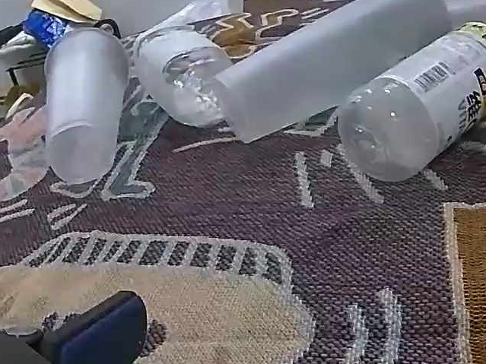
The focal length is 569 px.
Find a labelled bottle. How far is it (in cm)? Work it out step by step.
Position in the image: (428, 106)
Edges: (400, 61), (458, 139)
Size in pixels = sqrt((458 - 400)^2 + (139 - 61)^2) = 97 px
Actual size ≈ 5.7 cm
Depth = focal length * actual size / size in pixels = 569 * 5.7 / 97 = 33.4 cm
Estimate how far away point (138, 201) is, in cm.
36.6
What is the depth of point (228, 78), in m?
0.39
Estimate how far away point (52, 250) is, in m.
0.33
